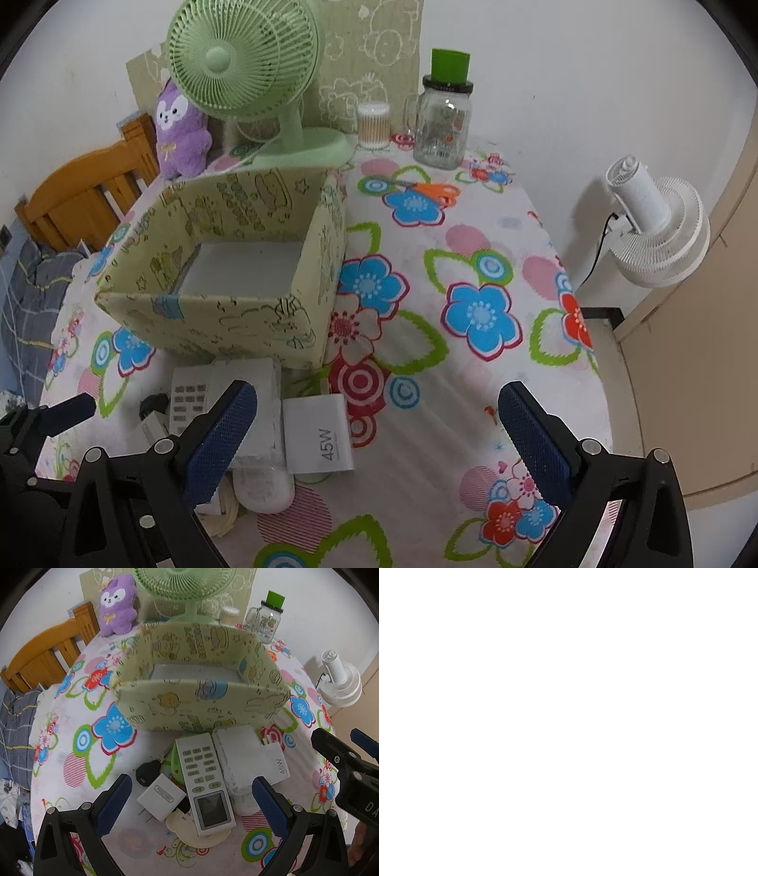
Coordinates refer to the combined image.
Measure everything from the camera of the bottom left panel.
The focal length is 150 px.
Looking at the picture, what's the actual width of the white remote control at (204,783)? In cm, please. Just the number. 4.2
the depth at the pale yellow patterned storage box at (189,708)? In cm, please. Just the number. 14.9
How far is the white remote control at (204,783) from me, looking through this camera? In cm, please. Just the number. 15.4
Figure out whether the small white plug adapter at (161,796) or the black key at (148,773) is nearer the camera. small white plug adapter
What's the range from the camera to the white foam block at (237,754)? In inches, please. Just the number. 6.2
